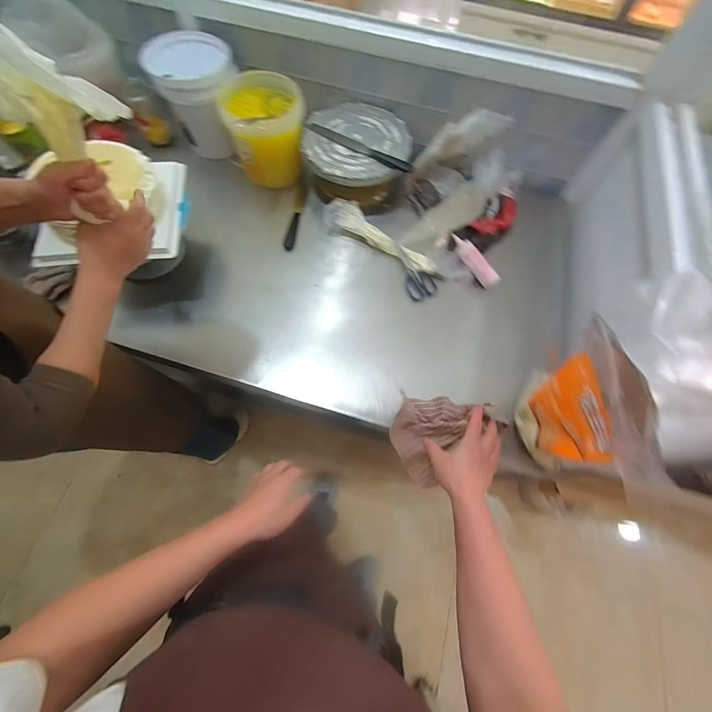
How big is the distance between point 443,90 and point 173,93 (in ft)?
2.28

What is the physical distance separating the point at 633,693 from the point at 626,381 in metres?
1.50

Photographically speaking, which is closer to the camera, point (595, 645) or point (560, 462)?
point (560, 462)

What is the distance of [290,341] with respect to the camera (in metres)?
0.76

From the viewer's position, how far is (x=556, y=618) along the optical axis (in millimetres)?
1310

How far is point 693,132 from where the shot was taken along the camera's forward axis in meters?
0.64

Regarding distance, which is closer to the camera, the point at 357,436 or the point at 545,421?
the point at 545,421

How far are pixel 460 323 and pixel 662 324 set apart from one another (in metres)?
0.36

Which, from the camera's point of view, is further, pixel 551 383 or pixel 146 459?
pixel 146 459

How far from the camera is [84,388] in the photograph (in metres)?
0.44

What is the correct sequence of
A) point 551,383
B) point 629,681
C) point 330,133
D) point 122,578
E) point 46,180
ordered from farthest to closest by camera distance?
point 629,681
point 330,133
point 551,383
point 46,180
point 122,578

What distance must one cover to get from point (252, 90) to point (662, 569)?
2.18m

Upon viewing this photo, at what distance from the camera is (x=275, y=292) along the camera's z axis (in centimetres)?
81.6

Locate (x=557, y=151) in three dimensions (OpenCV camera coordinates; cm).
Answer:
(56.3, -56.9, 90.4)

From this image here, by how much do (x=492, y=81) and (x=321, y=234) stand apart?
1.964ft

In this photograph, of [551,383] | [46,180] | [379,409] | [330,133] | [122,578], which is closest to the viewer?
[122,578]

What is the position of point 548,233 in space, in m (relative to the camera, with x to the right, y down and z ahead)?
(0.603, -0.384, 1.015)

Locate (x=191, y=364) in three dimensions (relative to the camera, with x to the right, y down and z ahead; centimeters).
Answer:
(-42.1, 2.2, 82.8)

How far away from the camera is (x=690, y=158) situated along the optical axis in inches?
24.28

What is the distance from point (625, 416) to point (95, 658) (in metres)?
0.66

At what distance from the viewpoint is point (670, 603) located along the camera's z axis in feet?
4.17

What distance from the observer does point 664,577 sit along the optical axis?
4.216 feet

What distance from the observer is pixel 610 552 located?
1.30 metres
